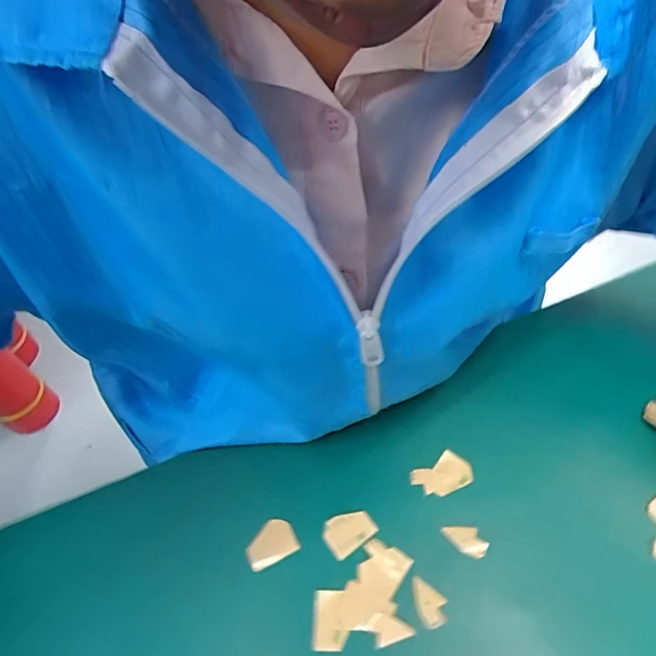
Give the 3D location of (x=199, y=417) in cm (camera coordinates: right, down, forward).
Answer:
(-9.2, 6.4, 34.4)

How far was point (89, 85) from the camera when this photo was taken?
7.15 inches

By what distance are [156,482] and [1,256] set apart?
186 millimetres

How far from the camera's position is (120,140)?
19.4 centimetres

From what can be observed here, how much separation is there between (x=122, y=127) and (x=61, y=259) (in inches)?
3.13

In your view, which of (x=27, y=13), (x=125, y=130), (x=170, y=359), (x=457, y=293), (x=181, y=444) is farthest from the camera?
(x=181, y=444)

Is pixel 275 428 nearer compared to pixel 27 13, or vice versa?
pixel 27 13

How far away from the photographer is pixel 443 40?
0.606ft

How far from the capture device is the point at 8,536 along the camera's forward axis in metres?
0.314

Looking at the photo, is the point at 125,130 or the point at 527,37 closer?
the point at 527,37

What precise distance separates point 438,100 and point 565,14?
0.068 metres

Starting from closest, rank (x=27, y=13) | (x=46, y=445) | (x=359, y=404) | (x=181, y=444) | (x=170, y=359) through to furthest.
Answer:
(x=27, y=13), (x=359, y=404), (x=170, y=359), (x=181, y=444), (x=46, y=445)

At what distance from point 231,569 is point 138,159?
0.899 ft

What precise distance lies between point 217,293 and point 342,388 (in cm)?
8.9

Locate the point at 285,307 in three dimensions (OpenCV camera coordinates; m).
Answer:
(-0.022, -0.010, 0.242)

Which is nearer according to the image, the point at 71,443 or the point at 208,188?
the point at 208,188

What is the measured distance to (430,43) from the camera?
0.609 ft

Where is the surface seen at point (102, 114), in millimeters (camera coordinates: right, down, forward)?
(-89, -84, 188)

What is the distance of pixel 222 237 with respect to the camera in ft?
0.722

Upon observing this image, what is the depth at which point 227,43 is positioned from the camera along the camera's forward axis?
0.578ft

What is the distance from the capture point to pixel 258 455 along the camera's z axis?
337mm

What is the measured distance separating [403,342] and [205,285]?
0.342 feet

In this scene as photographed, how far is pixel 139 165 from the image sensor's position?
199 mm
